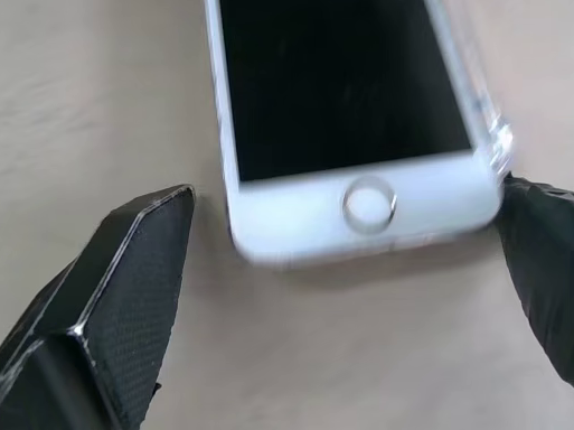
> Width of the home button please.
approximately 1.1 centimeters
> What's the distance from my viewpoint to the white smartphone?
approximately 9.5 centimeters
